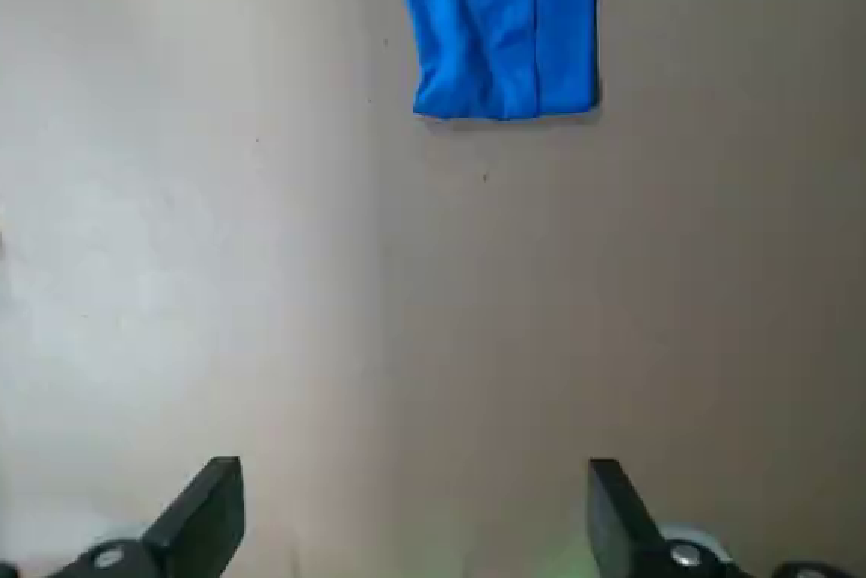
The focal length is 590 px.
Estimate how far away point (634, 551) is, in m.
0.10
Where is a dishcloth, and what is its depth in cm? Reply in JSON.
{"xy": [497, 30], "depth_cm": 53.4}
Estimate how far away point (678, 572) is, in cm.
9.1
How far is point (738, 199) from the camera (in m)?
0.57
